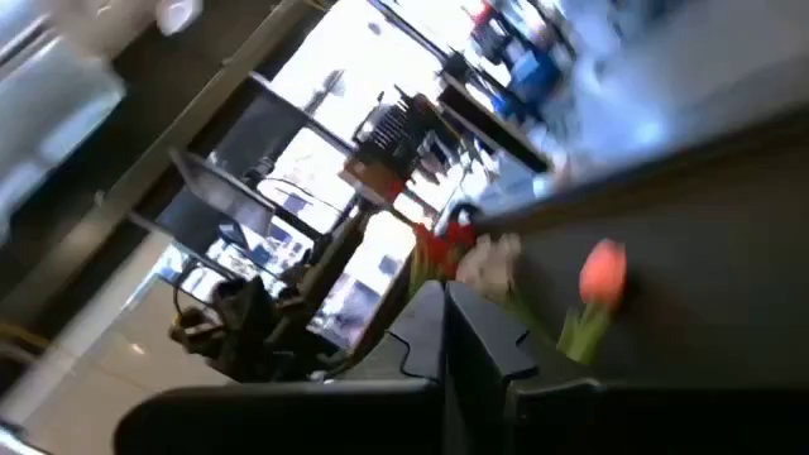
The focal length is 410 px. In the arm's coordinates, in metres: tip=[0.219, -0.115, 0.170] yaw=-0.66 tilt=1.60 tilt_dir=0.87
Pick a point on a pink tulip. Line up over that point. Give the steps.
Pink tulip: pixel (602, 279)
Spot straight below the gripper: below the image
Error right in the image: about 0.010 m
Error up in the image: about 0.189 m
Image right, in the arm's axes = (cos(yaw), sin(yaw)) = (cos(-0.66), sin(-0.66)) = (0.790, -0.613)
Image up, in the arm's axes = (-sin(yaw), cos(yaw)) = (0.613, 0.790)
Move = error right * image right + error up * image up = 0.010 * (0.790, -0.613) + 0.189 * (0.613, 0.790) = (0.124, 0.143) m
New position = tip + move = (0.219, -0.115) + (0.124, 0.143) = (0.343, 0.028) m
Distance to move = sqrt(0.124^2 + 0.143^2) = 0.189 m
Lined up already (within 0.02 m)? 0.189 >= 0.02, so no
